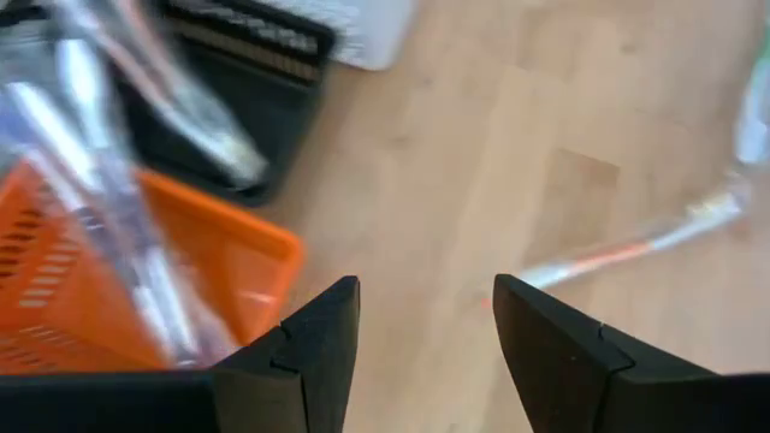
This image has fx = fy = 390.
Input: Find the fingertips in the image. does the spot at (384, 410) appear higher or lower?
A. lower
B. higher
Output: A. lower
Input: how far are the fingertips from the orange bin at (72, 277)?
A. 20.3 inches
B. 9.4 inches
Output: B. 9.4 inches
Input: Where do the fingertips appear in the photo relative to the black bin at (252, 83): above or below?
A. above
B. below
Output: B. below
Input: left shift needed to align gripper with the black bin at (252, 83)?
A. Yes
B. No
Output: A. Yes
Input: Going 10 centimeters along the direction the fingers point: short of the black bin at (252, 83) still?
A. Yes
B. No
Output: A. Yes
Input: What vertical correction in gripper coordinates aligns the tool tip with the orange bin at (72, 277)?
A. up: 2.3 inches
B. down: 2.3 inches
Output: B. down: 2.3 inches
